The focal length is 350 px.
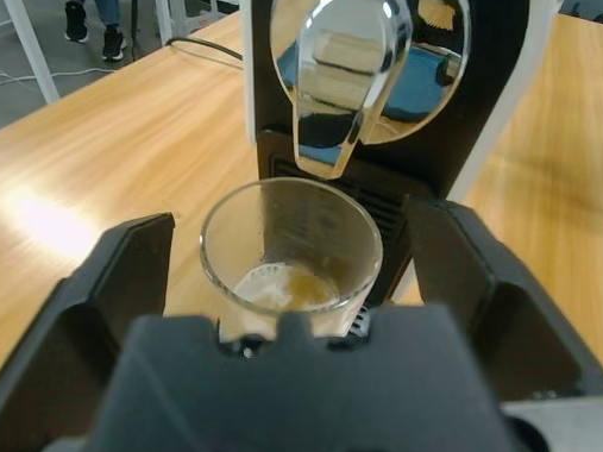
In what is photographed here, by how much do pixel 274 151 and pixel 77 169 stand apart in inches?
9.48

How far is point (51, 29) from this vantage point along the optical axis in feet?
7.31

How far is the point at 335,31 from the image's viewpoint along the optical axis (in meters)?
0.10

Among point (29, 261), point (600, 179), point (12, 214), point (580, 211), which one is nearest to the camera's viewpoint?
point (29, 261)

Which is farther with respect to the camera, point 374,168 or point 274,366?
point 374,168

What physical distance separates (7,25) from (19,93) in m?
0.86

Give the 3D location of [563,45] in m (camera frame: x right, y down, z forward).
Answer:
(0.437, -0.301, 0.617)

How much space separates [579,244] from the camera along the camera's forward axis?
302 mm

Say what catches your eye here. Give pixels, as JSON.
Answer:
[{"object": "glass tumbler", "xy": [293, 255]}]

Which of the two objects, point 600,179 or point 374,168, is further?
point 600,179

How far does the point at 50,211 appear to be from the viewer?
0.907ft

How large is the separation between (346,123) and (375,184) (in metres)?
0.05

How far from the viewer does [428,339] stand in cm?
5.3

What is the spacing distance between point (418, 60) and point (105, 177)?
0.29 m

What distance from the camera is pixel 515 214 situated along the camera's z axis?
1.049 ft

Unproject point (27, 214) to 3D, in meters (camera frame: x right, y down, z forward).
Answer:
(-0.218, -0.009, 0.271)

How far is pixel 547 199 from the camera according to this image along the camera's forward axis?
0.34 metres

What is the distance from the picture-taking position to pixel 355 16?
99mm
